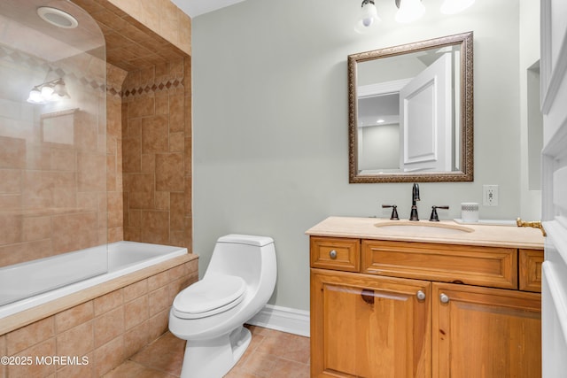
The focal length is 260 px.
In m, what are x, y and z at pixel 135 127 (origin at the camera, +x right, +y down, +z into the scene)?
(-1.39, -0.58, 2.49)

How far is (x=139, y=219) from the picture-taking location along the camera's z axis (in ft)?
8.16

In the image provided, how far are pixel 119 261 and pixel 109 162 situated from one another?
93 cm

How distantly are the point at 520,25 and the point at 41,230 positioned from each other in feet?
10.5

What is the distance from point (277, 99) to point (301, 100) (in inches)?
7.3

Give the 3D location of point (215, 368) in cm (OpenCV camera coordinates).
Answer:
(-37, 99, 145)

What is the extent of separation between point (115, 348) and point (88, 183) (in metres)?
1.23

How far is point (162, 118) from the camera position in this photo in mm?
2355

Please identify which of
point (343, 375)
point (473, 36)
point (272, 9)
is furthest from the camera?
point (272, 9)

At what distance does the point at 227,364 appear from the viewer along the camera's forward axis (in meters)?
1.50

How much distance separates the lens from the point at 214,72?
6.99ft

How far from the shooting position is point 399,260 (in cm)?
115

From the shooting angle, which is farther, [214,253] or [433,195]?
[214,253]

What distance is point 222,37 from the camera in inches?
82.4

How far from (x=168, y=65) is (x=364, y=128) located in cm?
179

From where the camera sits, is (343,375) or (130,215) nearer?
(343,375)

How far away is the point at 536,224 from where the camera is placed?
932 mm

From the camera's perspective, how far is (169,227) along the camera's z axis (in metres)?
2.35

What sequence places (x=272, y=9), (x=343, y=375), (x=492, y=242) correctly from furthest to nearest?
(x=272, y=9) → (x=343, y=375) → (x=492, y=242)

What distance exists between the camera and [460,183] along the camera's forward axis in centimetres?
150

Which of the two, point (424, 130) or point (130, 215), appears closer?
point (424, 130)

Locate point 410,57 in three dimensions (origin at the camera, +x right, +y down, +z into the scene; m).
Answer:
(0.76, -0.79, 1.57)

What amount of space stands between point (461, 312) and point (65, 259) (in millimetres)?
2361
